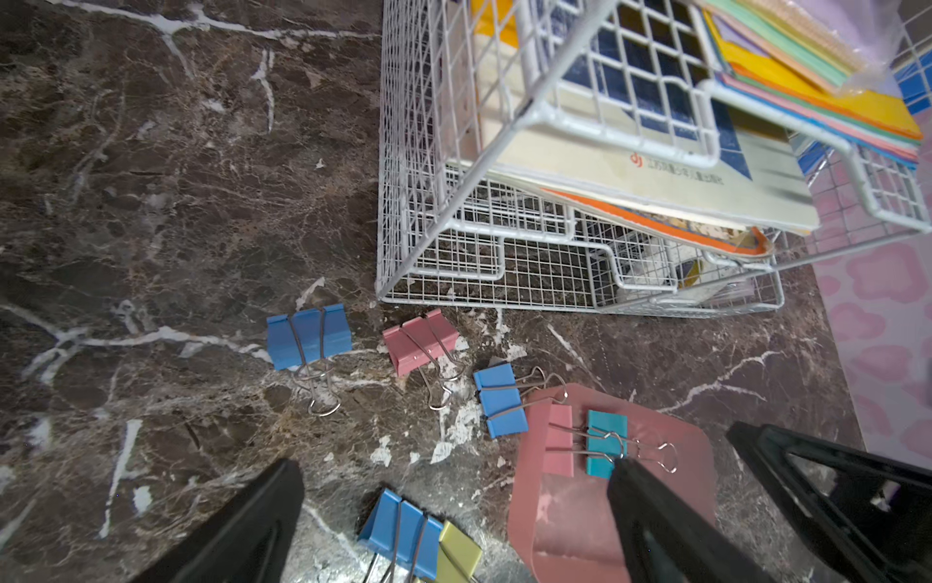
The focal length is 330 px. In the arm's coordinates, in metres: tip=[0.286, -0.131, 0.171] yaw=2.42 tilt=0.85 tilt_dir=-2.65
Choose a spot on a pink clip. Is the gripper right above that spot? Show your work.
Pink clip: pixel (419, 343)
Spot straight below the gripper: (373, 432)
Gap right in the image ≈ 0.023 m
Gap up in the image ≈ 0.057 m
Image right, in the arm's axes = (cos(yaw), sin(yaw)) = (cos(2.42), sin(2.42)) = (-0.751, 0.661)
Image up, in the arm's axes = (-sin(yaw), cos(yaw)) = (-0.661, -0.751)
Move = gap right × image right + gap up × image up = 0.023 × (-0.751, 0.661) + 0.057 × (-0.661, -0.751) = (-0.055, -0.028) m
Goal = tip + move = (0.286, -0.131) + (-0.055, -0.028) = (0.231, -0.159) m
Length of the move = √((-0.055)² + (-0.028)²) = 0.062 m
Lined up (within 0.02 m)? 0.062 ≥ 0.02, so no
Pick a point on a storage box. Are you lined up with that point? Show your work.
Storage box: pixel (571, 505)
Spot straight below the gripper: (373, 432)
Gap right in the image ≈ 0.168 m
Gap up in the image ≈ -0.059 m
Image right, in the arm's axes = (cos(yaw), sin(yaw)) = (cos(2.42), sin(2.42)) = (-0.751, 0.661)
Image up, in the arm's axes = (-sin(yaw), cos(yaw)) = (-0.661, -0.751)
Move = gap right × image right + gap up × image up = 0.168 × (-0.751, 0.661) + (-0.059) × (-0.661, -0.751) = (-0.087, 0.155) m
Goal = tip + move = (0.286, -0.131) + (-0.087, 0.155) = (0.199, 0.024) m
Length of the move = √((-0.087)² + 0.155²) = 0.178 m
Lined up (within 0.02 m)? 0.178 ≥ 0.02, so no
